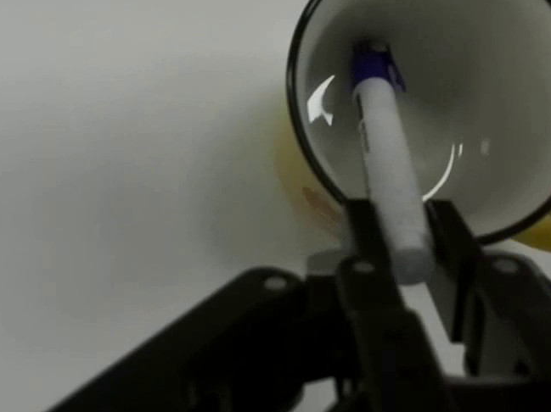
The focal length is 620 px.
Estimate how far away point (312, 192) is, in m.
0.245
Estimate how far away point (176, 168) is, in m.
0.252
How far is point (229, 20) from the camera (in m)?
0.264
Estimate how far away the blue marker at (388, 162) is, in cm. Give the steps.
Physical size ≈ 1.3 cm
Endpoints: (364, 167), (411, 158)
Apparent size = √((411 - 364)² + (167 - 158)²) = 48 px
Depth = focal length · physical size / apparent size = 620 · 1.3 / 48 = 16.8 cm
